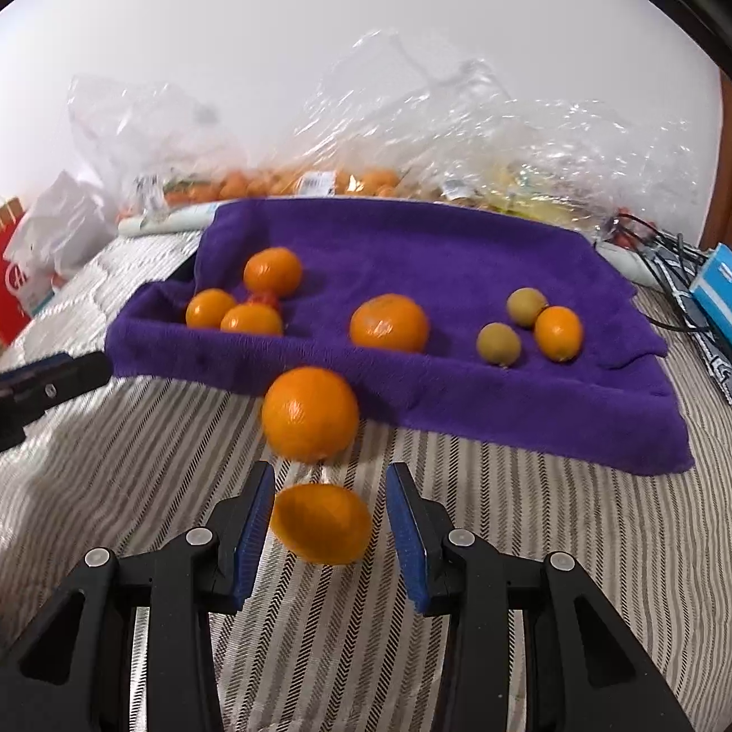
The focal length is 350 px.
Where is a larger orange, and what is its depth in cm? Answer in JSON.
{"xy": [310, 414], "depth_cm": 13.7}
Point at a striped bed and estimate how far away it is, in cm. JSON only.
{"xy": [519, 507], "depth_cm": 13.4}
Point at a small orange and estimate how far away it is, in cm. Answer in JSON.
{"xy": [321, 523], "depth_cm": 11.5}
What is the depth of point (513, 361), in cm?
17.4
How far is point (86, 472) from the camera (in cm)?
16.5
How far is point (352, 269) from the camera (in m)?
0.264
